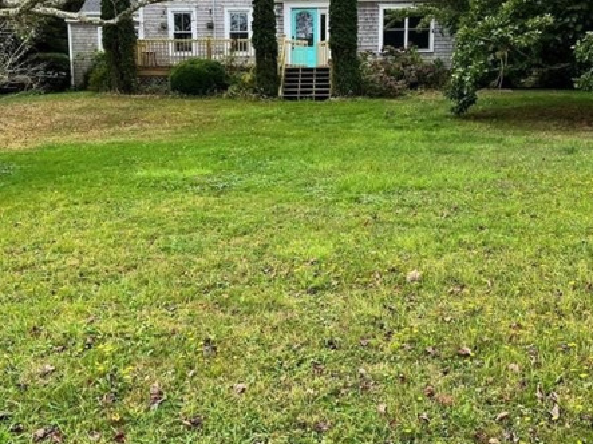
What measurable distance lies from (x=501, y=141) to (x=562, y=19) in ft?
6.43

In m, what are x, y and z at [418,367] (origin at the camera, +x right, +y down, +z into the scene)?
(0.42, 0.49, 2.28)

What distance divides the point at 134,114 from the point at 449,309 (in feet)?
27.5

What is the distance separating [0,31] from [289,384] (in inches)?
372

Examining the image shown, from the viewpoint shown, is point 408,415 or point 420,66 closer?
point 408,415

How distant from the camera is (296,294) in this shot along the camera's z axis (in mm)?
2942

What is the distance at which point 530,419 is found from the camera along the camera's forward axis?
1963 millimetres

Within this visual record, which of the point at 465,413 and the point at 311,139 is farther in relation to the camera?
the point at 311,139

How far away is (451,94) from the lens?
28.2 feet

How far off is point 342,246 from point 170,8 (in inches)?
458

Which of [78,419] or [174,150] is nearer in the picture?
[78,419]

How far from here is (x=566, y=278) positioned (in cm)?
304

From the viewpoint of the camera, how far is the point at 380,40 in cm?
1366

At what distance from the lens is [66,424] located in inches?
78.8

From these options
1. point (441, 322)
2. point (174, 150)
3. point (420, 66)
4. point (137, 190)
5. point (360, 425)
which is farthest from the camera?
point (420, 66)

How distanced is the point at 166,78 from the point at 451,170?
9106mm

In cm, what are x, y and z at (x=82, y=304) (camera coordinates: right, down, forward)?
(-93, 36, 288)

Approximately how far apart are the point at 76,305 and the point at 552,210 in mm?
2918

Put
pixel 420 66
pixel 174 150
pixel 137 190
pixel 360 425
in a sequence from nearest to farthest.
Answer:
1. pixel 360 425
2. pixel 137 190
3. pixel 174 150
4. pixel 420 66

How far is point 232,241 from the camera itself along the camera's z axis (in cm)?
375

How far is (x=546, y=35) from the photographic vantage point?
7651mm

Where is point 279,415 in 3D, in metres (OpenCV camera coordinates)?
(-0.05, 0.58, 2.01)

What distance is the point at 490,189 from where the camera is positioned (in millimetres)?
4781
